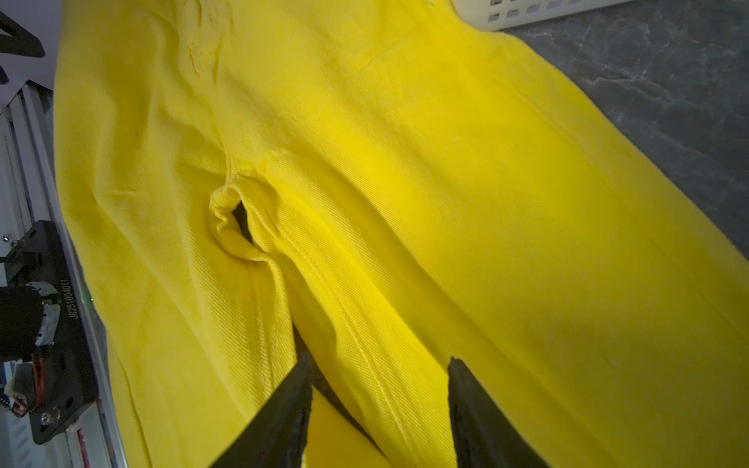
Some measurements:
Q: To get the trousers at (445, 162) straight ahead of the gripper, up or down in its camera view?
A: Up.
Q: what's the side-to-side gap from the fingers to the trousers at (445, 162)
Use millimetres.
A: 43 mm to the right.
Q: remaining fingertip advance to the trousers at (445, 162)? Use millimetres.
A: Approx. 103 mm.
